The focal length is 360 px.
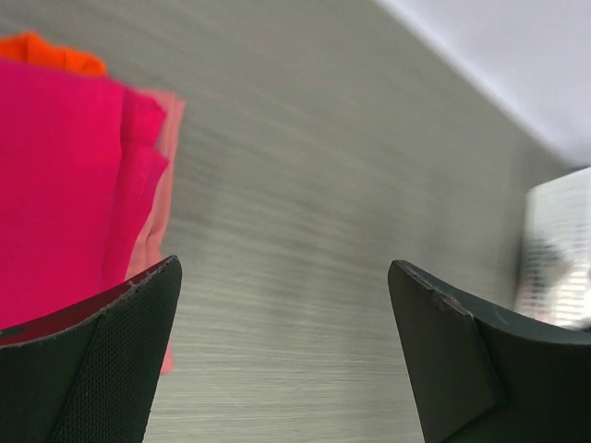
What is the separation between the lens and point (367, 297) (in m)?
0.412

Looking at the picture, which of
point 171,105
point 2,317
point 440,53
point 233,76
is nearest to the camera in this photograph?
point 2,317

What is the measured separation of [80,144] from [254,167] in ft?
0.532

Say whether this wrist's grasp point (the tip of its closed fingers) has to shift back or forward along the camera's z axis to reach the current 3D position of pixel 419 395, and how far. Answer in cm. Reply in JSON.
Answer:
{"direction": "back", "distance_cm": 3.4}

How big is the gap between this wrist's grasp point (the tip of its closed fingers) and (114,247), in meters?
0.120

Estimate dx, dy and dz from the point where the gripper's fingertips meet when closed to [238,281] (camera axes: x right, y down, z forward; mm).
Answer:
(-48, 34, 177)

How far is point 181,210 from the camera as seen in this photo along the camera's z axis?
300 millimetres

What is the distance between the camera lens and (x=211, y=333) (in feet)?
1.017

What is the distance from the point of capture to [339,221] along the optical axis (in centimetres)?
39.3

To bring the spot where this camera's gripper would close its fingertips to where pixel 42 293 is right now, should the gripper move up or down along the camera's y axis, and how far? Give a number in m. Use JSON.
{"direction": "down", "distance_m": 0.020}

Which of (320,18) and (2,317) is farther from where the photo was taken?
(320,18)

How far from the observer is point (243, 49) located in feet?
1.102

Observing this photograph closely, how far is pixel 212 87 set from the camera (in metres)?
0.318

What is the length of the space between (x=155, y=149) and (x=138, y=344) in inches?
5.82

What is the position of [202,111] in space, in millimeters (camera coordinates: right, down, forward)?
(-81, -97, 312)

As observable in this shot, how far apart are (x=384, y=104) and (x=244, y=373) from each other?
13.29 inches

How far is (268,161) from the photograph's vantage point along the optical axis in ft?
1.136

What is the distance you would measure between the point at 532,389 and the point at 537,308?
612 mm

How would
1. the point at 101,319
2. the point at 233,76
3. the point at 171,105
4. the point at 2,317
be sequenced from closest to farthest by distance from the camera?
the point at 101,319 < the point at 2,317 < the point at 171,105 < the point at 233,76

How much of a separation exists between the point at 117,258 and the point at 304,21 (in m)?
0.305

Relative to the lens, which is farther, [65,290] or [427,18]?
[427,18]

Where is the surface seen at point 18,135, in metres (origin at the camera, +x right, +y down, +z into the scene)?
(-0.142, -0.045, 0.183)

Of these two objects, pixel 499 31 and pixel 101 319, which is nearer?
pixel 101 319

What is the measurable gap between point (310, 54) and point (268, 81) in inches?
2.56

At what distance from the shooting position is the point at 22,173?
186 millimetres

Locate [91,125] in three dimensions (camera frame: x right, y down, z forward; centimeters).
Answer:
(-11.2, -5.4, 19.8)

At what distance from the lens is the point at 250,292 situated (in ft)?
1.090
